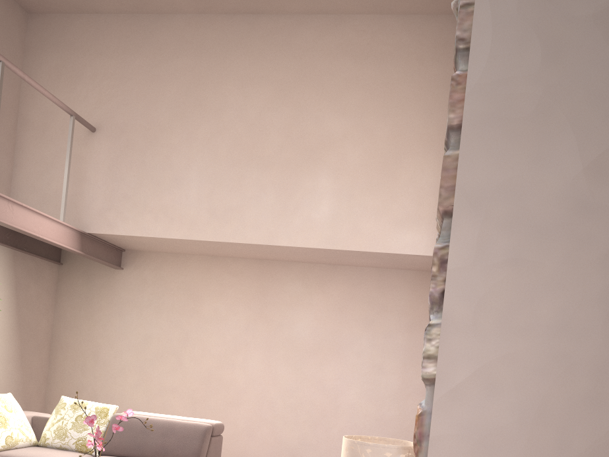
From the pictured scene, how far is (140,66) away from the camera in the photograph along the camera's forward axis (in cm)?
610

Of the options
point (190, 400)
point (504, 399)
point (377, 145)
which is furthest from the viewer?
point (190, 400)

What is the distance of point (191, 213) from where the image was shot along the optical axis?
18.5ft

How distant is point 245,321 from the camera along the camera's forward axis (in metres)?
5.99

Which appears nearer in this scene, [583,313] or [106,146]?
[583,313]

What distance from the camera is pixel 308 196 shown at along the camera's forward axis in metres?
5.45

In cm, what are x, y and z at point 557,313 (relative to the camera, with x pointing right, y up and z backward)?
(21, -7, -49)

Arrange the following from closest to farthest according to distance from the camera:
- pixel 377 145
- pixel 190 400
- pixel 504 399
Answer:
1. pixel 504 399
2. pixel 377 145
3. pixel 190 400

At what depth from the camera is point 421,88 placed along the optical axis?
18.0 ft

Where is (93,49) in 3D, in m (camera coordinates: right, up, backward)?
(-1.94, 1.58, -6.25)

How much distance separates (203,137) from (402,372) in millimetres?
2804

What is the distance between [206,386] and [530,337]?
5.73 meters

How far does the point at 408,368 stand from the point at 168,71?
11.4 ft

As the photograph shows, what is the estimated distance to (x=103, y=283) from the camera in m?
6.41

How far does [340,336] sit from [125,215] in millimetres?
2272

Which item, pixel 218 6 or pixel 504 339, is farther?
pixel 218 6

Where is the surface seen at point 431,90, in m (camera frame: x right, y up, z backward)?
(1.08, 1.12, -5.45)

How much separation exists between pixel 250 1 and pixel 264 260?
2.20 m

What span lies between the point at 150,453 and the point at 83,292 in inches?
108

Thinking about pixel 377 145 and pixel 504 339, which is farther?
pixel 377 145

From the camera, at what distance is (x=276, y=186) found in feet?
18.1

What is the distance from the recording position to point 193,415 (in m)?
5.85

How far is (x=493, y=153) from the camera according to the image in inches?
21.2
